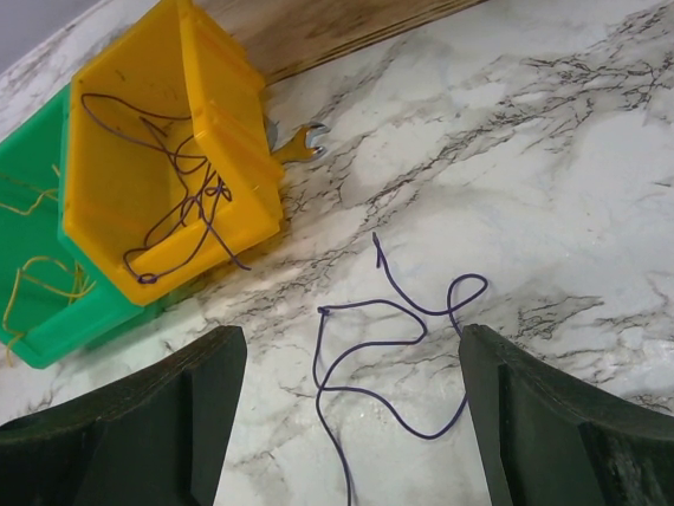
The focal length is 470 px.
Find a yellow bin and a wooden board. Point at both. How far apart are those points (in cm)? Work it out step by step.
Yellow bin: pixel (140, 67), depth: about 33.7 cm
Wooden board: pixel (292, 31), depth: about 36.6 cm
Difference in the image plane: about 11.5 cm
Depth difference = 36.6 - 33.7 = 2.9 cm
Total distance = sqrt(difference in the image plane^2 + depth difference^2) = sqrt(11.5^2 + 2.9^2) = 11.9 cm
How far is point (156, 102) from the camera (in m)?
0.365
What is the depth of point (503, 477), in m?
0.110
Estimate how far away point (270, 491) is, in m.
0.265
